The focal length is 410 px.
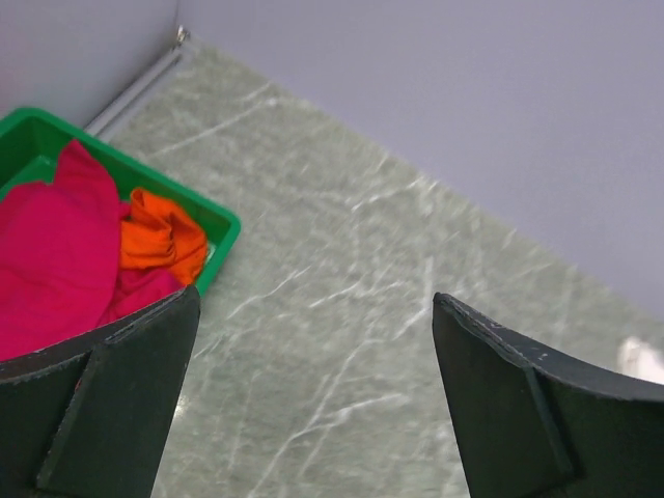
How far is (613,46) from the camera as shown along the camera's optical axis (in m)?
0.502

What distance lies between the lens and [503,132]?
62.8 centimetres

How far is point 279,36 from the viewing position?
0.613 m

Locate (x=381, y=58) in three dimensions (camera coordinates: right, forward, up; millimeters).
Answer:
(75, 595, 284)

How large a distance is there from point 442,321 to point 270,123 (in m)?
0.545

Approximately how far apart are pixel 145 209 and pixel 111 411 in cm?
37.4

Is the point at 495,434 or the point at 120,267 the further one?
the point at 120,267

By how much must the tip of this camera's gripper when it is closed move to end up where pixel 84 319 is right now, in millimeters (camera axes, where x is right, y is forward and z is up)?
(-200, 187, -39)

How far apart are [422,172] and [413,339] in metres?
0.316

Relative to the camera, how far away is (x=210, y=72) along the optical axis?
61.6 centimetres

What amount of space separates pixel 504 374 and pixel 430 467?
0.456 m

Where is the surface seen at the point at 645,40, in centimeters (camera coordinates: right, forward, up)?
(38.3, 48.9, 25.6)

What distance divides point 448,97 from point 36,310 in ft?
1.895

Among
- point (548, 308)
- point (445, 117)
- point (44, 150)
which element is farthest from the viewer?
point (548, 308)

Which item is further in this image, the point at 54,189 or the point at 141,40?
the point at 141,40

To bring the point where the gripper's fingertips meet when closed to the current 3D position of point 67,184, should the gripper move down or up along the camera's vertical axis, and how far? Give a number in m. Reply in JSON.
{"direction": "up", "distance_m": 0.088}

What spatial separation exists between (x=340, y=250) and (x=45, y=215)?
1.115 ft

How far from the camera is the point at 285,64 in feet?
2.115

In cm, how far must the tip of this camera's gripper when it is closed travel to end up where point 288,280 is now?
36.2

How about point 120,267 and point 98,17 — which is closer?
point 120,267

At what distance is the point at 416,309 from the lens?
0.573 m

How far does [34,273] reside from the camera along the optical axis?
341 mm

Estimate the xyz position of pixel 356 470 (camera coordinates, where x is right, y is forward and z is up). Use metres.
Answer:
(0.028, 0.437, -0.237)

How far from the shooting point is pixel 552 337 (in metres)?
0.666

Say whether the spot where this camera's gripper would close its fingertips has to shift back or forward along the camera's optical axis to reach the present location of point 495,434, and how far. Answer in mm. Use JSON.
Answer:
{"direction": "back", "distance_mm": 58}

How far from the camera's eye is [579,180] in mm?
652

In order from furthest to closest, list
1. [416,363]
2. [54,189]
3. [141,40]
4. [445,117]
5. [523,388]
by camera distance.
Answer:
[445,117] > [141,40] > [416,363] > [54,189] > [523,388]
